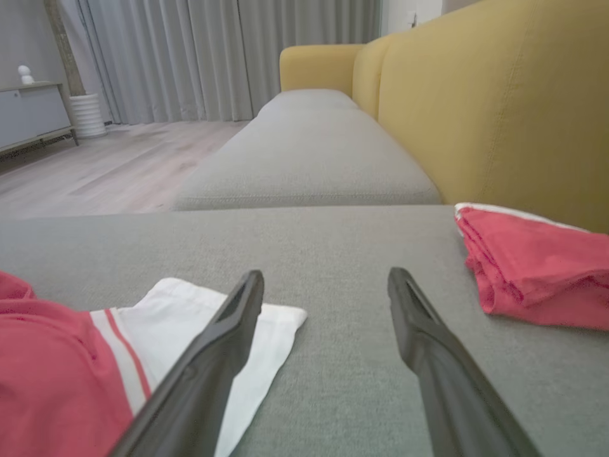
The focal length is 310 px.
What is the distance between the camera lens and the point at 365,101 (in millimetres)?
1766

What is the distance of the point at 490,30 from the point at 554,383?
22.47 inches

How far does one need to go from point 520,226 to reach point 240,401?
0.933 feet

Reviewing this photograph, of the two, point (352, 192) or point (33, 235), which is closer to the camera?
point (33, 235)

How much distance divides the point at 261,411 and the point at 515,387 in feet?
0.522

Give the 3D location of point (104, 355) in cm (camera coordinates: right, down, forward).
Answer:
(-11.5, 7.3, 17.7)

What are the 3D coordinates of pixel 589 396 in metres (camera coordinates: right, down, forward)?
(0.180, 0.105, 0.173)

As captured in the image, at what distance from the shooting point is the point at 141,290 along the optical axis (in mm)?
274

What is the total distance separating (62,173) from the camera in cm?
202.8

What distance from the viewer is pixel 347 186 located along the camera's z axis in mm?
613

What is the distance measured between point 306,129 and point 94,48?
3542 millimetres

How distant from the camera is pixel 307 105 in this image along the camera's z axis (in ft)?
5.393

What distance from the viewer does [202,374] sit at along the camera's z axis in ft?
0.222

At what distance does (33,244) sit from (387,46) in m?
1.519

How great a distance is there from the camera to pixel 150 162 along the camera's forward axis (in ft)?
7.119

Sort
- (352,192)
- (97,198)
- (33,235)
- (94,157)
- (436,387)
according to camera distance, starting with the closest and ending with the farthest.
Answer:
(436,387)
(33,235)
(352,192)
(97,198)
(94,157)

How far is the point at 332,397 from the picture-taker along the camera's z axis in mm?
181

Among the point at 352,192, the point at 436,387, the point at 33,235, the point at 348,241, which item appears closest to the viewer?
the point at 436,387

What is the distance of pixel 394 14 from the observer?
2.522 meters

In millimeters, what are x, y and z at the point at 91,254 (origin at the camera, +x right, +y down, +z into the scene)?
(-224, 27, 336)

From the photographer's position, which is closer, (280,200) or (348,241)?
(348,241)

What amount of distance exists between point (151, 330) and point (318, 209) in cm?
26.9

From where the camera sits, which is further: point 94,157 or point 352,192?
point 94,157
